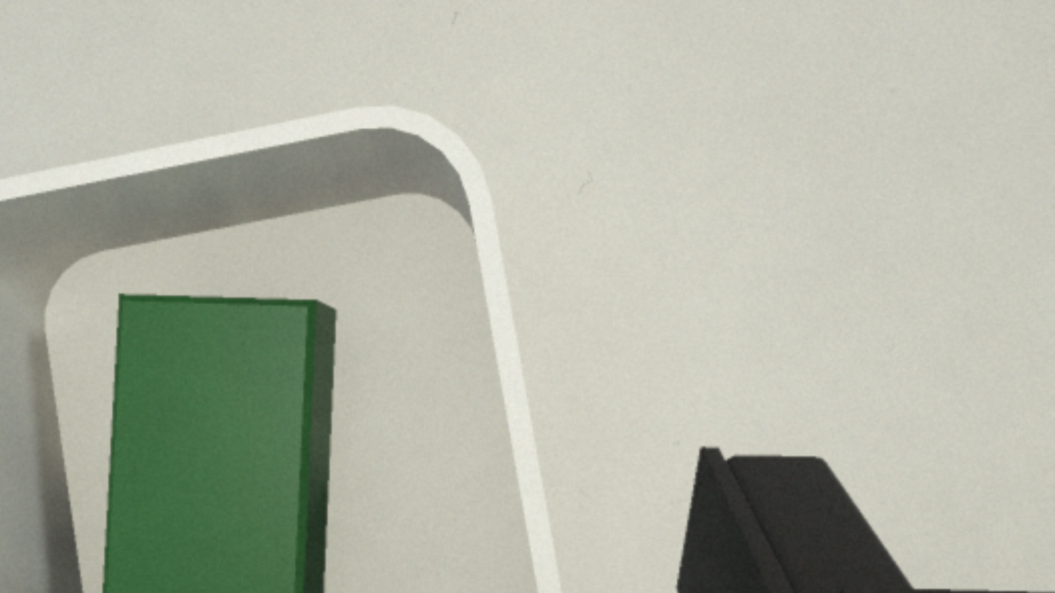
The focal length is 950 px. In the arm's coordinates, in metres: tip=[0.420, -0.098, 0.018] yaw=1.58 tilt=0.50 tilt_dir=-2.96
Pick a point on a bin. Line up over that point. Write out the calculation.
Bin: pixel (400, 447)
Where the gripper would land: (410, 458)
Gap right in the image ≈ -0.002 m
Gap up in the image ≈ 0.002 m
Image right, in the arm's axes = (cos(yaw), sin(yaw)) = (cos(1.58), sin(1.58)) = (-0.009, 1.000)
Image up, in the arm's axes = (-sin(yaw), cos(yaw)) = (-1.000, -0.009)
Move = gap right × image right + gap up × image up = -0.002 × (-0.009, 1.000) + 0.002 × (-1.000, -0.009) = (-0.002, -0.002) m
New position = tip + move = (0.420, -0.098) + (-0.002, -0.002) = (0.418, -0.100) m
Length of the move = √((-0.002)² + (-0.002)²) = 0.003 m
Lined up already (within 0.02 m)? 0.003 < 0.02, so yes
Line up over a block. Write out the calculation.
Block: pixel (220, 473)
Where the gripper would land: (410, 458)
Gap right in the image ≈ -0.033 m
Gap up in the image ≈ -0.003 m
Image right, in the arm's axes = (cos(yaw), sin(yaw)) = (cos(1.58), sin(1.58)) = (-0.009, 1.000)
Image up, in the arm's axes = (-sin(yaw), cos(yaw)) = (-1.000, -0.009)
Move = gap right × image right + gap up × image up = -0.033 × (-0.009, 1.000) + (-0.003) × (-1.000, -0.009) = (0.003, -0.033) m
New position = tip + move = (0.420, -0.098) + (0.003, -0.033) = (0.423, -0.131) m
Length of the move = √(0.003² + (-0.033)²) = 0.033 m
Lined up already (within 0.02 m)? 0.033 ≥ 0.02, so no
